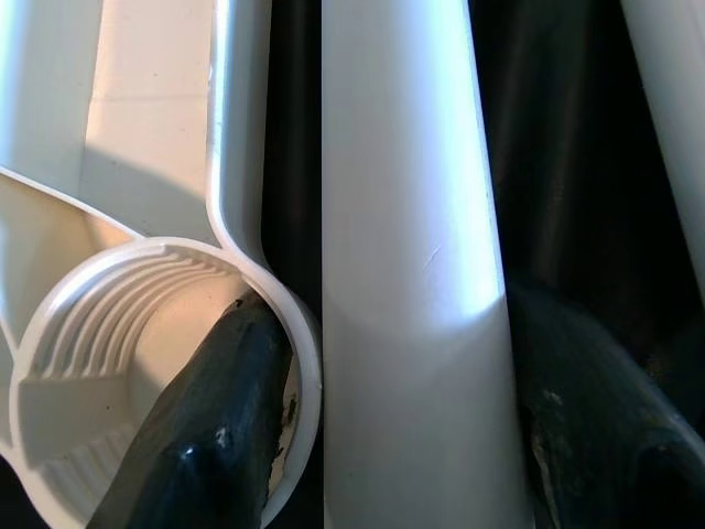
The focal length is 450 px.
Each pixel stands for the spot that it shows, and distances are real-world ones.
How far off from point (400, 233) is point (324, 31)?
5.3 cm

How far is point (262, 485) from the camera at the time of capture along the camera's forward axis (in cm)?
6.8

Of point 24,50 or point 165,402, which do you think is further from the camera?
point 24,50

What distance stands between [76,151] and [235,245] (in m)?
0.088

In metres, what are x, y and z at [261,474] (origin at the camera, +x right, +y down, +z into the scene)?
(-0.014, 0.033, 0.067)

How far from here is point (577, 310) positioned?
0.237 ft

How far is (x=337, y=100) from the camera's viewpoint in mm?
91

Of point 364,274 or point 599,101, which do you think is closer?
point 364,274

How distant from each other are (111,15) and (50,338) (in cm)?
12.0

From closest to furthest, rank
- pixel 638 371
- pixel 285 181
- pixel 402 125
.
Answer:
pixel 638 371 < pixel 402 125 < pixel 285 181

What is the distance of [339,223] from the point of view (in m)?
0.084

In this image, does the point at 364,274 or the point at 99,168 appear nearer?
the point at 364,274

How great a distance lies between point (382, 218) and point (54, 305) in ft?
0.206

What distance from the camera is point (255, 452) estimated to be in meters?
0.063

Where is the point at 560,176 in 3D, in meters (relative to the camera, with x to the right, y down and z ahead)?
(0.049, -0.020, 0.106)

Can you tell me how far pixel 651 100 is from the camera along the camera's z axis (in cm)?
10.7

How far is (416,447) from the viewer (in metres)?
0.071

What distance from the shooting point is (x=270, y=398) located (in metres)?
0.071

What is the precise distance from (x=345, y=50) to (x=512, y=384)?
0.073 m

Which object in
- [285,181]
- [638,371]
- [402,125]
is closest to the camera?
[638,371]

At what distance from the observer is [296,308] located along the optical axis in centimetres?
8.3

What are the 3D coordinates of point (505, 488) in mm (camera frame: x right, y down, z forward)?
(24, 38, 72)

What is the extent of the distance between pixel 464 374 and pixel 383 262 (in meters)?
0.023
